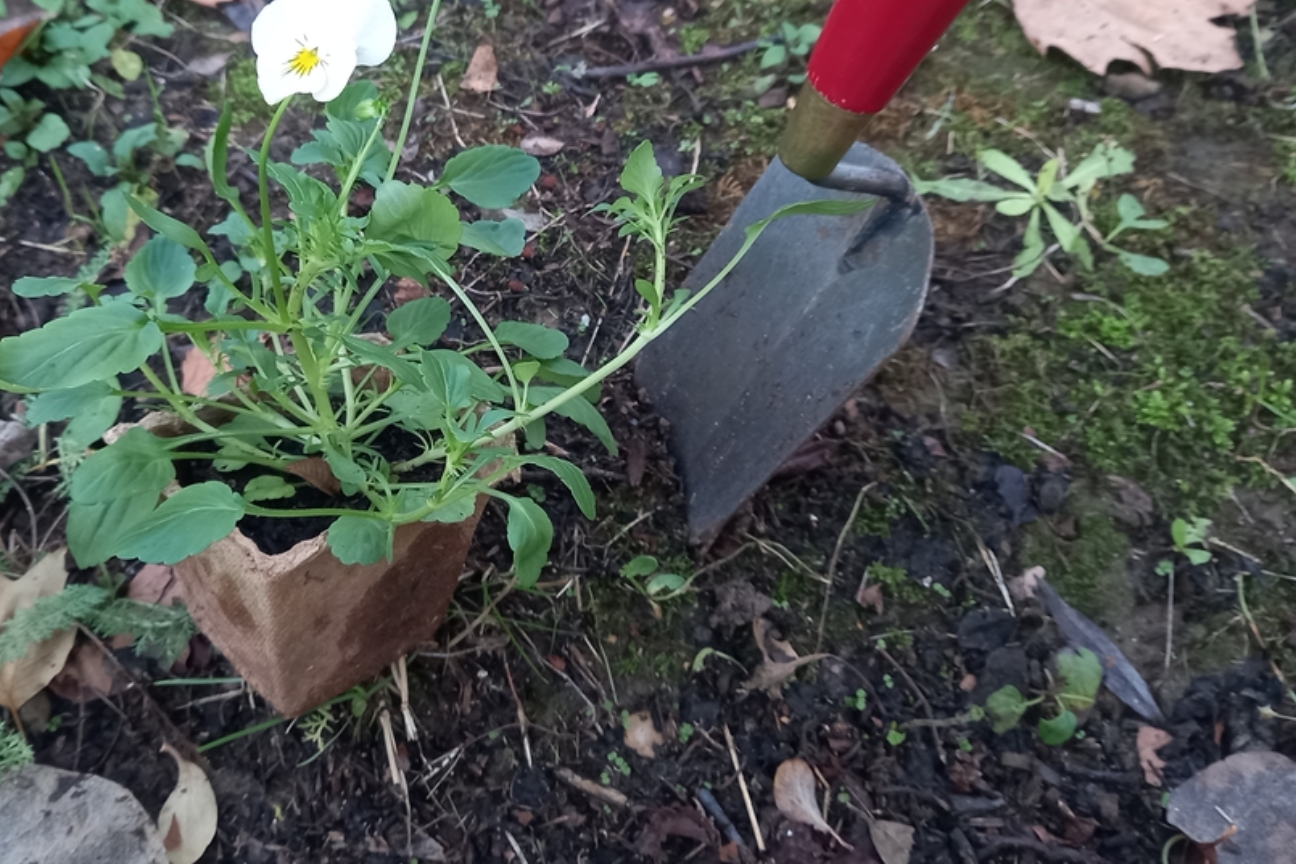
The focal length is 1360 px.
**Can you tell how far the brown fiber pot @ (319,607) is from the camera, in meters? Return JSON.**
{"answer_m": 0.350}

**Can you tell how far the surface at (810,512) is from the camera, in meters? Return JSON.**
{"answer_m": 0.446}

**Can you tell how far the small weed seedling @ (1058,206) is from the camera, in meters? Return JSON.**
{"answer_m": 0.509}

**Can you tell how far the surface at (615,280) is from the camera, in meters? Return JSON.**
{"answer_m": 0.483}

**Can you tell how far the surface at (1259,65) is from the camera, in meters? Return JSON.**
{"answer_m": 0.539}

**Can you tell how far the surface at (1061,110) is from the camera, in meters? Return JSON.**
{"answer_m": 0.533}

